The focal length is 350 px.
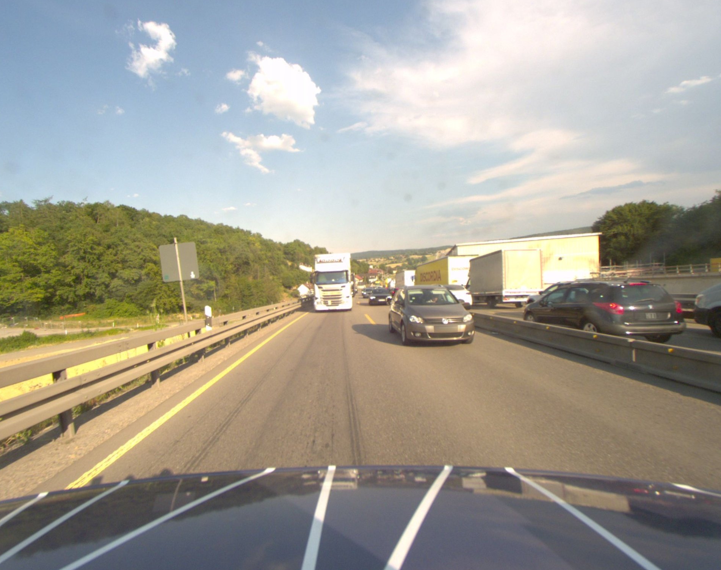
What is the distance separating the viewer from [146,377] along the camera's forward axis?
4.79 metres

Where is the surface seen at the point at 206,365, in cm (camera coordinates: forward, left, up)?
(788, 369, -190)

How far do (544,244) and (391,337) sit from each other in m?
62.7

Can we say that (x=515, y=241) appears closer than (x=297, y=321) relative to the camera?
No

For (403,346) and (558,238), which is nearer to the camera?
(403,346)

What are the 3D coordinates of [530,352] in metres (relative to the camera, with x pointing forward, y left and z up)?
(8.63, -4.04, -1.62)

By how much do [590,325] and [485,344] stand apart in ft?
9.61

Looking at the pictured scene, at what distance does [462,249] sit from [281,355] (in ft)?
196

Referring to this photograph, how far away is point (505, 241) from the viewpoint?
6431cm

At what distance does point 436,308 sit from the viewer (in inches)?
394

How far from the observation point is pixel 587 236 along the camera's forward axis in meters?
65.0

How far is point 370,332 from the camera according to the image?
1302 cm

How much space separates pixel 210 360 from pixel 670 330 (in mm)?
10022

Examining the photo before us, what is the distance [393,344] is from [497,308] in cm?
1476

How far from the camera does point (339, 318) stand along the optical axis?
18692 millimetres

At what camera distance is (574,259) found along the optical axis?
65.2 meters

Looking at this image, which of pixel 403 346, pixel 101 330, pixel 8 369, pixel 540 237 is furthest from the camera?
pixel 101 330

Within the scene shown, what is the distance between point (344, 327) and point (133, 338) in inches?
2244

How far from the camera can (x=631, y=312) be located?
768 cm

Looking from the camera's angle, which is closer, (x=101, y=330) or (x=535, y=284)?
(x=535, y=284)

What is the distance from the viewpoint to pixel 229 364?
768cm

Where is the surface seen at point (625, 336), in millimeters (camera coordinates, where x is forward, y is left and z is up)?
(7609, -5419, -1066)

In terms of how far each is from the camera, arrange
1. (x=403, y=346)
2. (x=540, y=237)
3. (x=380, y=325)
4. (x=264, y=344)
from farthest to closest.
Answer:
(x=540, y=237) > (x=380, y=325) > (x=264, y=344) > (x=403, y=346)
